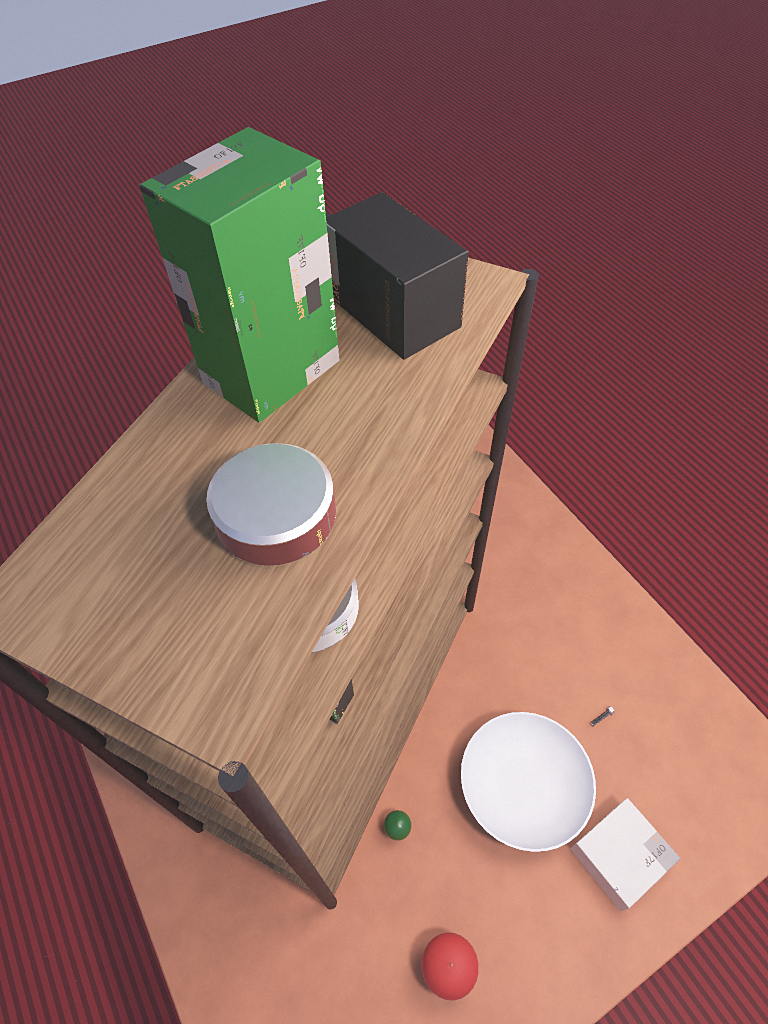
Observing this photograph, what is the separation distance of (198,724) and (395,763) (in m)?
0.702

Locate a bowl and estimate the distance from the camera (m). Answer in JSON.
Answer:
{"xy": [528, 781], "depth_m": 1.032}

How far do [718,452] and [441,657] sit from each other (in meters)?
1.513

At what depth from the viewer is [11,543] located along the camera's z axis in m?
2.062

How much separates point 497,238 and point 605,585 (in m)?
2.098

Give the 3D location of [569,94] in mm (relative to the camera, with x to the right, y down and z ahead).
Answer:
(965, -2172, 3589)

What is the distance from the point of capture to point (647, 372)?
242.3 cm

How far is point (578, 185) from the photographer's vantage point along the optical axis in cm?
310.3

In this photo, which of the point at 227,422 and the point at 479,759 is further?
the point at 479,759

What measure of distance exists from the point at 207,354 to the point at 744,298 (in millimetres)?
2694

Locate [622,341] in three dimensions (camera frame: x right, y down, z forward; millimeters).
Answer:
(870, -622, 2515)

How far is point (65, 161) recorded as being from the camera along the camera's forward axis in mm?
3299

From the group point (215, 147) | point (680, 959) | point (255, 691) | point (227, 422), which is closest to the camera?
point (255, 691)

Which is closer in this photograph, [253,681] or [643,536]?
[253,681]

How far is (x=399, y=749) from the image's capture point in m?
1.056

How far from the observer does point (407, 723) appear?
3.540 feet

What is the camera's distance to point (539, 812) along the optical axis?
100.6 centimetres

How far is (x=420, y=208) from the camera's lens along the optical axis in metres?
3.022
